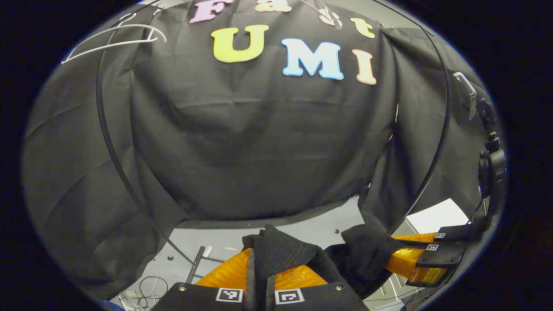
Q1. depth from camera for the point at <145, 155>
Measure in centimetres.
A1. around 73.3 centimetres

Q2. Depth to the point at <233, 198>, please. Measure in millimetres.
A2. around 921 millimetres

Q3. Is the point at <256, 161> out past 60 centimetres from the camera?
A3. yes

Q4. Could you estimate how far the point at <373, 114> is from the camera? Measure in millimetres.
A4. around 750 millimetres

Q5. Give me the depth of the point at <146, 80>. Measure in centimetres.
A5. around 57.7 centimetres

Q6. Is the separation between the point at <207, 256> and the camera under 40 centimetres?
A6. no

